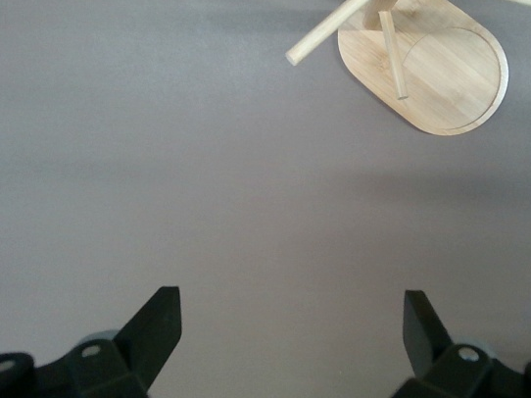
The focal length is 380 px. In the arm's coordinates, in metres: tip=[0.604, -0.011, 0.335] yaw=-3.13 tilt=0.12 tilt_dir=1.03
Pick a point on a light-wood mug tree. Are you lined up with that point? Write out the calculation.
Light-wood mug tree: at (414, 49)
Spot straight below the gripper: (325, 165)
Gap right in the image ≈ 0.110 m
Gap up in the image ≈ 0.143 m
Image right, in the arm's axes = (cos(yaw), sin(yaw)) = (cos(-3.13), sin(-3.13)) = (-1.000, -0.012)
Image up, in the arm's axes = (-sin(yaw), cos(yaw)) = (0.012, -1.000)
Move = gap right * image right + gap up * image up = 0.110 * (-1.000, -0.012) + 0.143 * (0.012, -1.000) = (-0.108, -0.144) m
Target = tip + move = (0.604, -0.011) + (-0.108, -0.144) = (0.496, -0.155) m
Distance to move = sqrt((-0.108)^2 + (-0.144)^2) = 0.180 m
Lined up (within 0.02 m)? 0.180 >= 0.02, so no
